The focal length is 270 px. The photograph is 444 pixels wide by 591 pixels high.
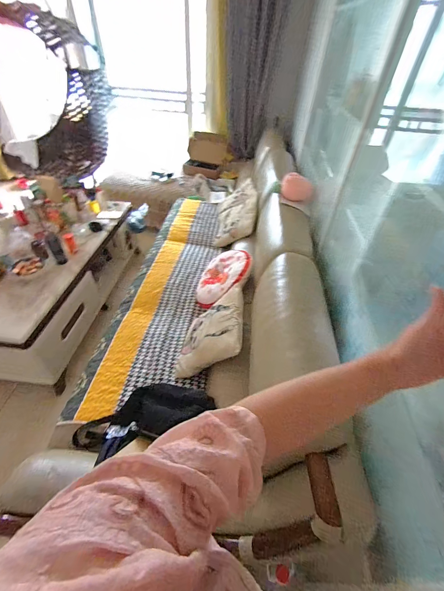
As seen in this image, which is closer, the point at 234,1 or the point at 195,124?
the point at 234,1

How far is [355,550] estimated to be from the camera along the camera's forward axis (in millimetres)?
535

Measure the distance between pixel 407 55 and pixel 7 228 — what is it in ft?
9.410

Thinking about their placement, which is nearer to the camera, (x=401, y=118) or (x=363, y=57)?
(x=363, y=57)

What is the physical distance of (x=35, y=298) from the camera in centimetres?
128.9

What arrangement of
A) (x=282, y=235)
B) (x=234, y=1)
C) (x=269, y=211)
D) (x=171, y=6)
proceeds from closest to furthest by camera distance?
(x=282, y=235)
(x=269, y=211)
(x=234, y=1)
(x=171, y=6)

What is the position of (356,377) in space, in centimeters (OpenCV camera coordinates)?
(17.1, 10.5, 34.4)

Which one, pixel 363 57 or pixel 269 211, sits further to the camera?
pixel 269 211

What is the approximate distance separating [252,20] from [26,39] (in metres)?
1.432

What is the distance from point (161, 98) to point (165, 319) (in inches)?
83.67

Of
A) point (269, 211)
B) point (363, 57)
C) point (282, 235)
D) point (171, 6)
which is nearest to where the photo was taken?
point (363, 57)

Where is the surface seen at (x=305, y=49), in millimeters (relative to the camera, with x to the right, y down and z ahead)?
(579, -1695, 1871)

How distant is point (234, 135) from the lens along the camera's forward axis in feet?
7.518

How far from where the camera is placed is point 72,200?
165.9 centimetres

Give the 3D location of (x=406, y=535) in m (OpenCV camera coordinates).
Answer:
(0.332, 0.431, 0.485)

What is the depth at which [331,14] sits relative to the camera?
1.233 meters

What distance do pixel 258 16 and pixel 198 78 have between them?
0.595m

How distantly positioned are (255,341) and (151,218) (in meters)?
1.685

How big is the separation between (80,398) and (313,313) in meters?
0.948

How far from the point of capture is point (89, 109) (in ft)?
6.285

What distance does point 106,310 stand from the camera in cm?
188.7

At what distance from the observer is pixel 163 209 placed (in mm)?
2224

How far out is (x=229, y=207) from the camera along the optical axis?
5.988 ft
